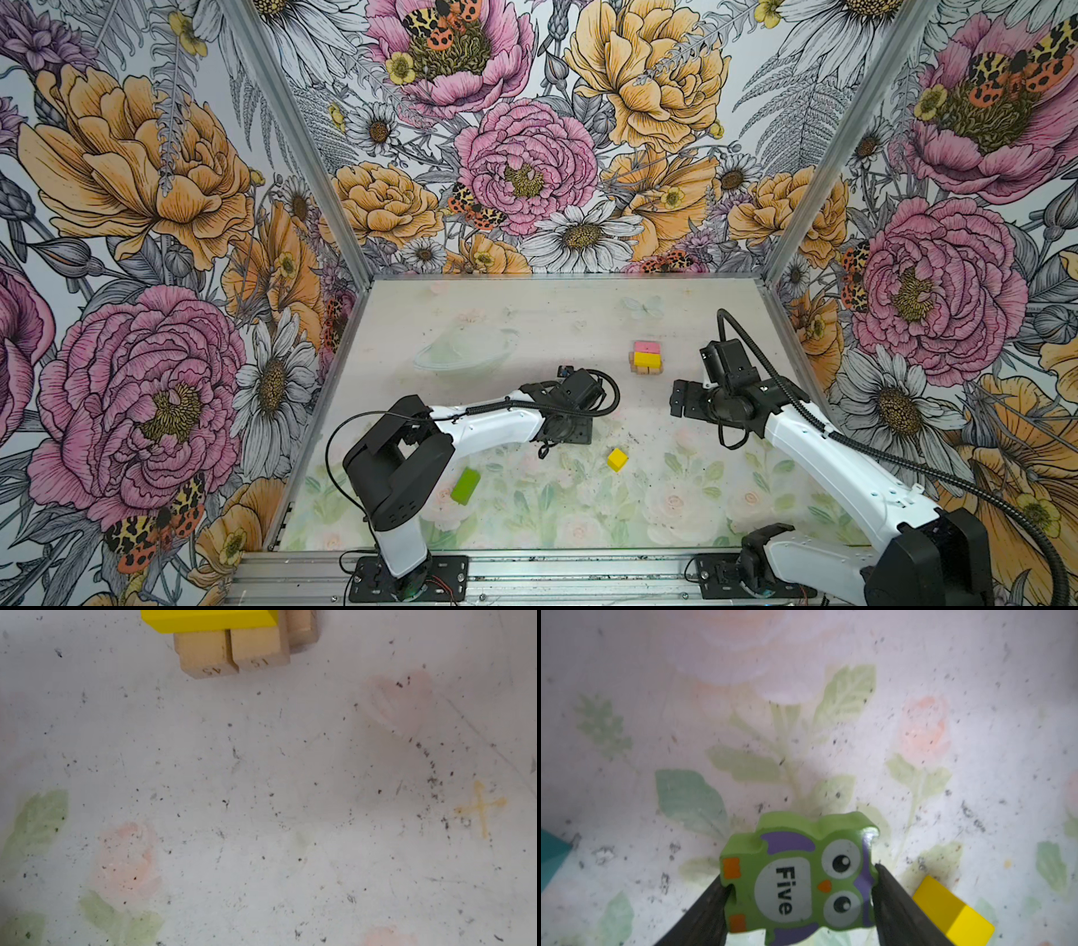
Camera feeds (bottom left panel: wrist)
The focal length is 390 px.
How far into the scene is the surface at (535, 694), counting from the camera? 17.6 centimetres, roughly.
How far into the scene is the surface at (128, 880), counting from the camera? 24.4 centimetres, roughly.
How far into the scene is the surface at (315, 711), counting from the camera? 21.5 centimetres, roughly.
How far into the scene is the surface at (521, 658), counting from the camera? 18.0 centimetres, roughly.
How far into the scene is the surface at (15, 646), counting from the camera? 28.5 centimetres, roughly.
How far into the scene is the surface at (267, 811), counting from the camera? 21.8 centimetres, roughly.
